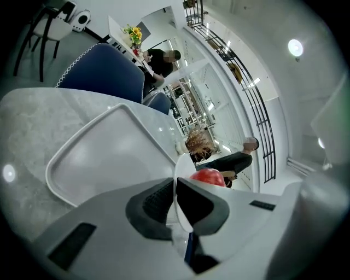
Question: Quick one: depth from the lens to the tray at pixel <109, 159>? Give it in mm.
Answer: 139 millimetres.

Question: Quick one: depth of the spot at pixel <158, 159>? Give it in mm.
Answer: 312 millimetres.

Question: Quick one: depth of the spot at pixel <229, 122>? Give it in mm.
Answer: 3171 millimetres.

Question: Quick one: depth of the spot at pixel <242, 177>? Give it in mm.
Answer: 3206 millimetres.

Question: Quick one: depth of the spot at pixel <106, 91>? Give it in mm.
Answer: 224 millimetres.

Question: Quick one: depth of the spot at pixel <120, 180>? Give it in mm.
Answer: 144 millimetres.

